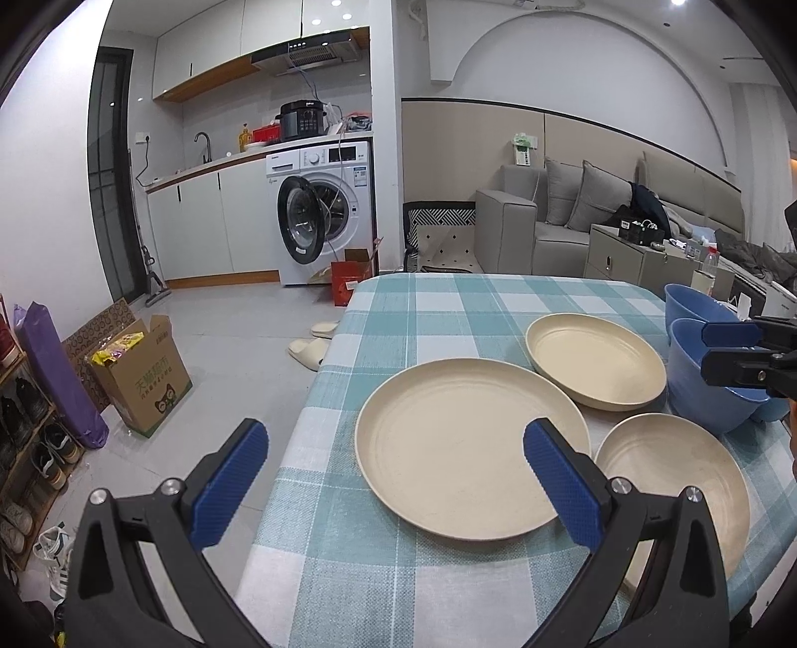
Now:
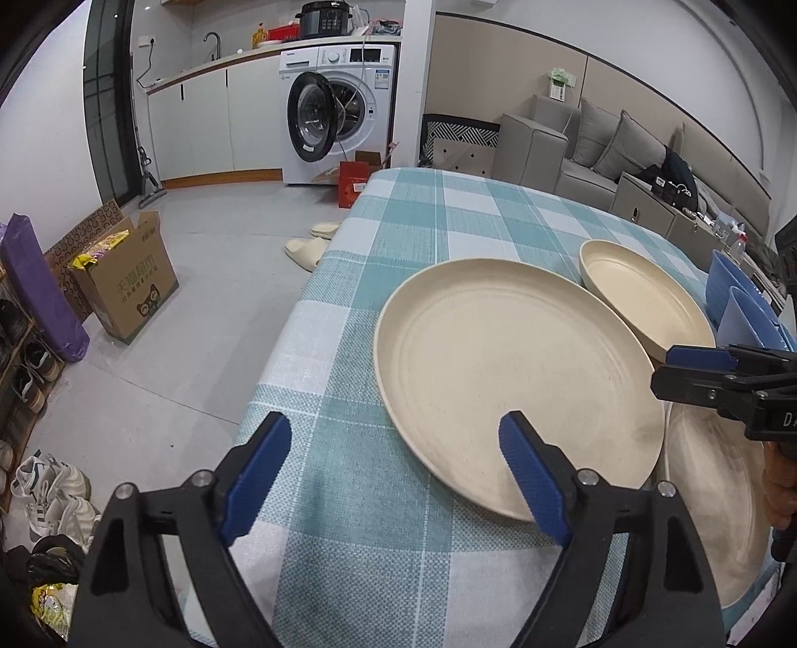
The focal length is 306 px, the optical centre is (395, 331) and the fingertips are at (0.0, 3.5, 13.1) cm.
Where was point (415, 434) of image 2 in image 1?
[385, 491]
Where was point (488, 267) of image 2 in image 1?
[445, 366]
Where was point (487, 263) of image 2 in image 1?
[443, 363]
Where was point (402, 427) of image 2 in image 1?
[372, 486]
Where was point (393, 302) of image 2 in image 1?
[369, 404]
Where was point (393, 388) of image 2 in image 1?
[370, 463]
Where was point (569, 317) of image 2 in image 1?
[512, 394]
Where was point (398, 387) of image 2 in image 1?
[374, 462]
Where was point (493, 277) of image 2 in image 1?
[449, 373]
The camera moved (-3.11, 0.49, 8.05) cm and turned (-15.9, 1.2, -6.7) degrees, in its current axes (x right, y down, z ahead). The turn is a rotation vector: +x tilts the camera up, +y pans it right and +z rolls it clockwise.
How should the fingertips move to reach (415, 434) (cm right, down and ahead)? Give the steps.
Match in image 1: (385, 491)
Lens distortion: too large to triangulate
Estimated depth ≈ 14.1 cm
Right of the camera ≈ 1.0 cm
Down from the camera ≈ 5.0 cm
Offset = (right, down, depth) − fingertips = (1.0, 5.0, 14.1) − (0.0, 3.5, 13.1) = (1.0, 1.5, 1.0) cm
Between the fingers? maybe
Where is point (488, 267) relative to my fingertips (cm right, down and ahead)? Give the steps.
Match in image 1: (445, 366)
Lens distortion: too large to triangulate
Estimated depth ≈ 23.0 cm
Right of the camera ≈ 7.3 cm
Down from the camera ≈ -5.0 cm
Offset = (right, down, depth) − fingertips = (7.3, -5.0, 23.0) − (0.0, 3.5, 13.1) = (7.3, -8.5, 9.9) cm
Between the fingers? no
